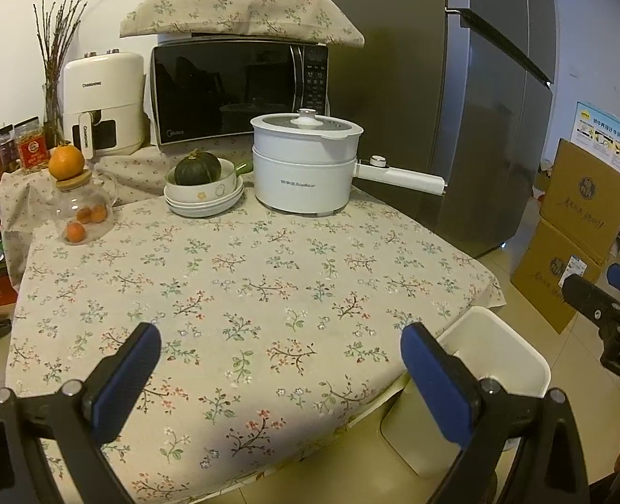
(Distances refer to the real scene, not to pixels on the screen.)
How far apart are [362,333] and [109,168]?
0.67m

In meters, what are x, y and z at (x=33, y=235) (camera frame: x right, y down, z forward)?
(-0.624, -0.033, 0.422)

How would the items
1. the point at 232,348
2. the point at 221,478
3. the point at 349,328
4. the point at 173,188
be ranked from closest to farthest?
1. the point at 221,478
2. the point at 232,348
3. the point at 349,328
4. the point at 173,188

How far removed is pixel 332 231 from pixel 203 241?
241mm

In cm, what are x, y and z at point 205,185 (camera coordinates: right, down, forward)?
(-19.5, -12.6, 50.3)

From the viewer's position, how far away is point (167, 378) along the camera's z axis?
262 millimetres

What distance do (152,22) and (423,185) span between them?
0.67 meters

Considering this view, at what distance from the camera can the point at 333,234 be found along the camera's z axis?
1.758 ft

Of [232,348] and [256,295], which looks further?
[256,295]

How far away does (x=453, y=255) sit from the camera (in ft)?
1.68

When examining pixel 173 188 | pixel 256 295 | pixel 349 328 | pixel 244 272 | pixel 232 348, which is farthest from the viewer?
pixel 173 188

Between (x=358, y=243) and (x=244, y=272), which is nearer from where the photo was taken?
(x=244, y=272)

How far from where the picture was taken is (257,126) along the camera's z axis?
1.635ft

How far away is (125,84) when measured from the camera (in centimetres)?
51.6

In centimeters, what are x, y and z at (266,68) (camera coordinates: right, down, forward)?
(-9.4, -44.1, 58.3)

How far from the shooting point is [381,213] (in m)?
0.63

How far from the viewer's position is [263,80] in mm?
597

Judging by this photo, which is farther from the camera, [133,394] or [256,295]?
[256,295]

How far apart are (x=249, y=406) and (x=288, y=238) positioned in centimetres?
31.5

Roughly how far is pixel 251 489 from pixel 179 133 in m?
0.77

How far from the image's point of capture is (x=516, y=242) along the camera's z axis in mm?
1239

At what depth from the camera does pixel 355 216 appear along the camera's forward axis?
0.61 meters

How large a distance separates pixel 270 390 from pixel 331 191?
401 millimetres
